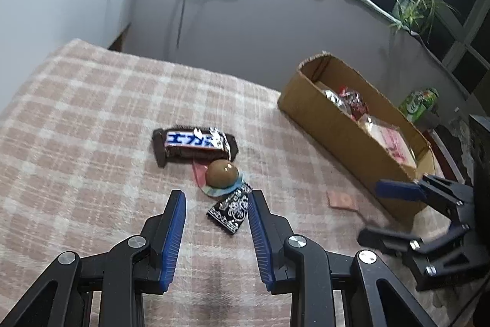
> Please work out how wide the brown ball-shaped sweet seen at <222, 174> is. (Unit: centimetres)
I'd estimate 2.9 cm.
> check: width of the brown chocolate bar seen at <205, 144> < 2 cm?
No.
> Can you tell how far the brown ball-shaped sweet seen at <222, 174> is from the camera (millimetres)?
About 201 mm from the camera.
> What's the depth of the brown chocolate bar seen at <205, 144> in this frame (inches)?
Approximately 8.3 in.
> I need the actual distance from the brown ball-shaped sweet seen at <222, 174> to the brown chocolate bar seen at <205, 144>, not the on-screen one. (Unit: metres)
My estimate is 0.031 m.
